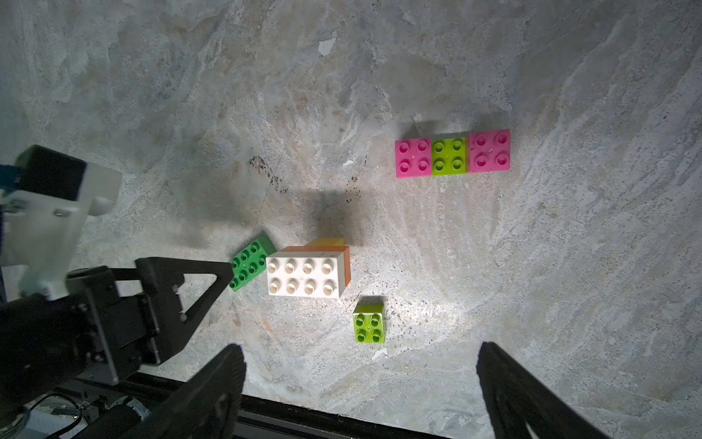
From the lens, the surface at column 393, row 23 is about 9.4 inches away.
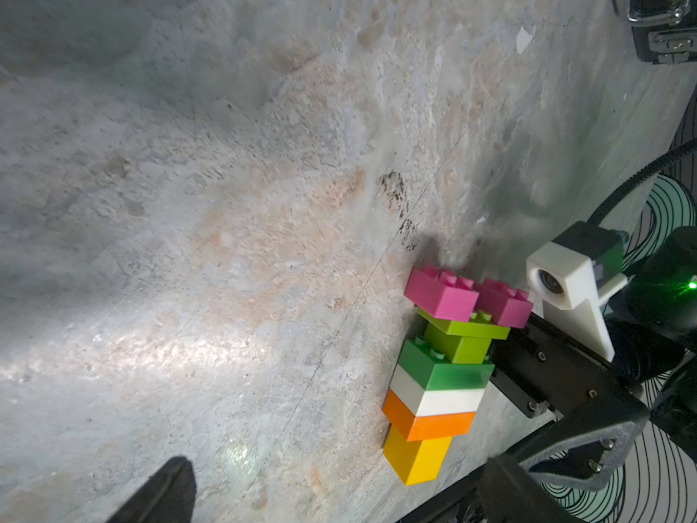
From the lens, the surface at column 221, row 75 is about 4.9 inches away.
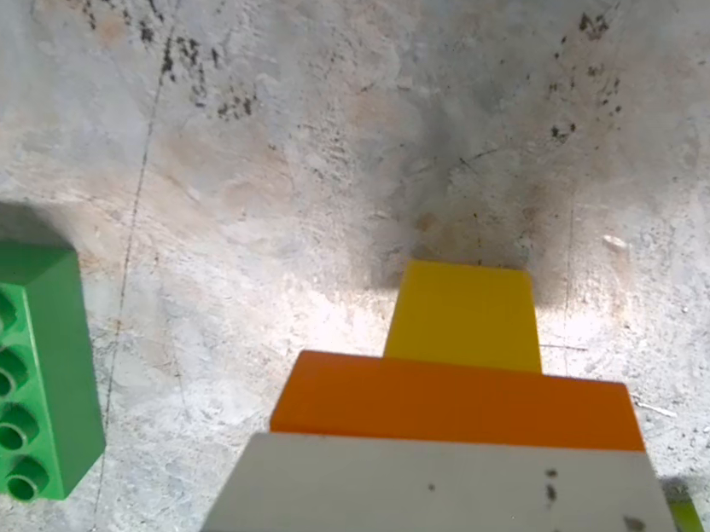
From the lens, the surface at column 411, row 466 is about 3.5 inches away.
